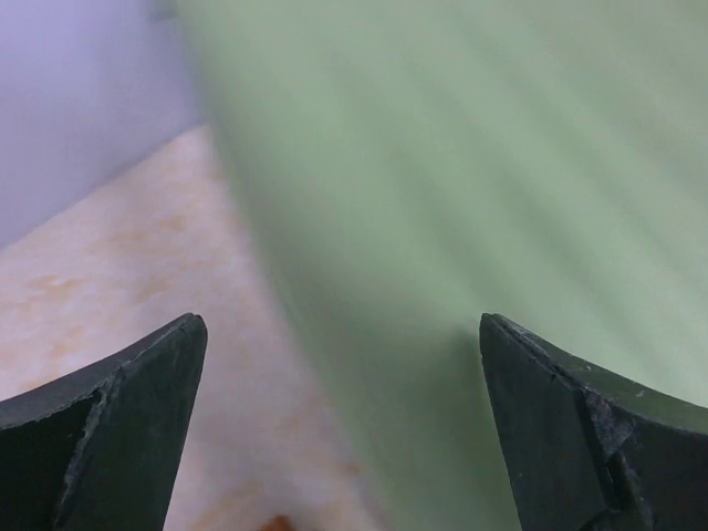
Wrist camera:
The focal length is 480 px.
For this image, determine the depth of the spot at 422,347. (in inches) 6.7 in
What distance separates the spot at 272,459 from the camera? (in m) 0.371 m
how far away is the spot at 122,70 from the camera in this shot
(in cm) 40.5 cm
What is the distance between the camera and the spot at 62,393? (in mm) 85 mm
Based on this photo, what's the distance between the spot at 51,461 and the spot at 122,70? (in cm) 42.0 cm
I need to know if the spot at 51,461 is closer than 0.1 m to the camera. Yes
